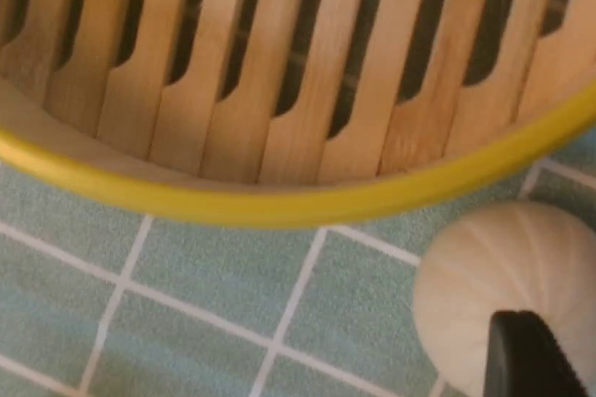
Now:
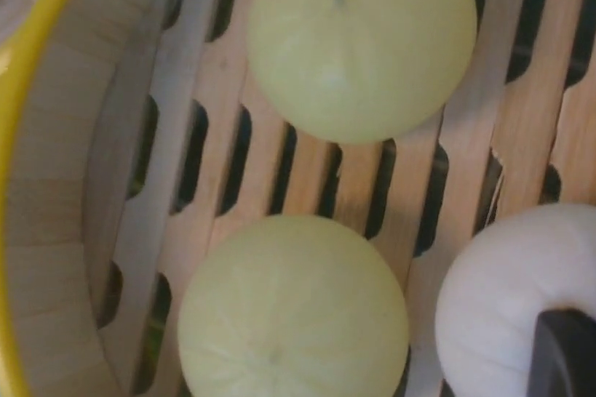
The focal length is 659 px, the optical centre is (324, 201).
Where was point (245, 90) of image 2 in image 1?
out of view
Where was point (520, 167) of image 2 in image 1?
out of view
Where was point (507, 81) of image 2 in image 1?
out of view
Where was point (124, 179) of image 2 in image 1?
out of view
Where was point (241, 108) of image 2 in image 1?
out of view
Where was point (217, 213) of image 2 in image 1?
out of view
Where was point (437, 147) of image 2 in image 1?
out of view
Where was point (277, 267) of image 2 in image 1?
out of view
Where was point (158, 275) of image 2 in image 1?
out of view
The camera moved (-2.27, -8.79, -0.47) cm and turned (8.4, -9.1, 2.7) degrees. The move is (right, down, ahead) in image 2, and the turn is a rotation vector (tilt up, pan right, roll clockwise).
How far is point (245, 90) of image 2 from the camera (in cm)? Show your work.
In image 1: out of view, so can't triangulate
Depth by eye ≈ 18.3 cm
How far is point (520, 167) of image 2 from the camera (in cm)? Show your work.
In image 1: out of view, so can't triangulate
Depth by eye ≈ 16.5 cm
